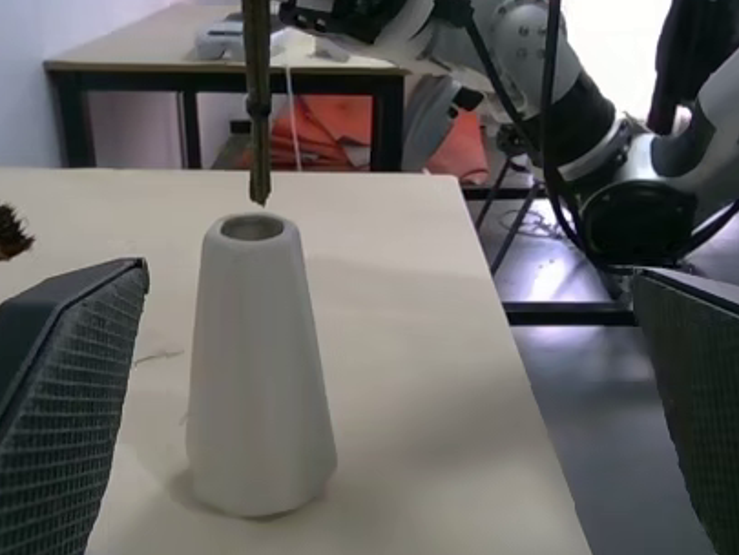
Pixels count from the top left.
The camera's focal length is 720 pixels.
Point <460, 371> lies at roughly 48.2 centimetres from the camera.
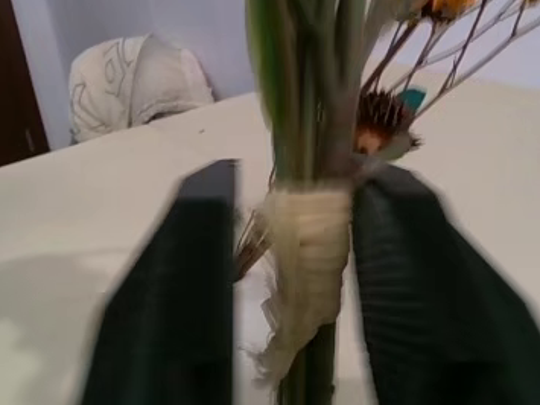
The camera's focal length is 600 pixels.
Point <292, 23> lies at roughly 8.4 centimetres from the camera.
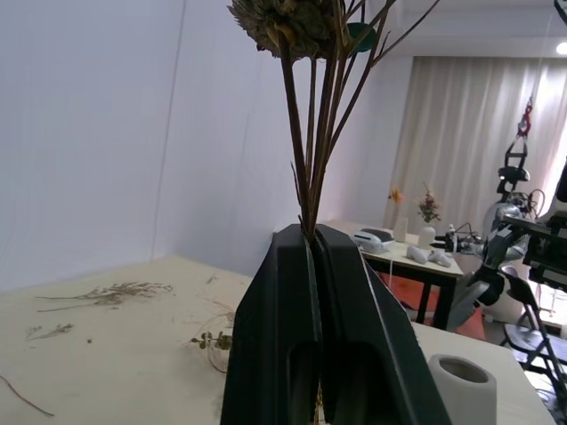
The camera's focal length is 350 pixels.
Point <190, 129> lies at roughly 88.7 centimetres from the camera.
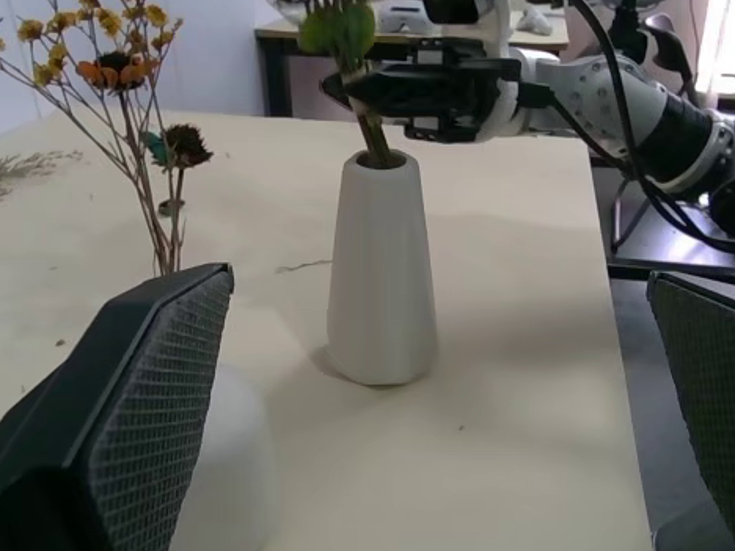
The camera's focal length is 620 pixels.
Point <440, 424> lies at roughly 37.9 centimetres from the camera.
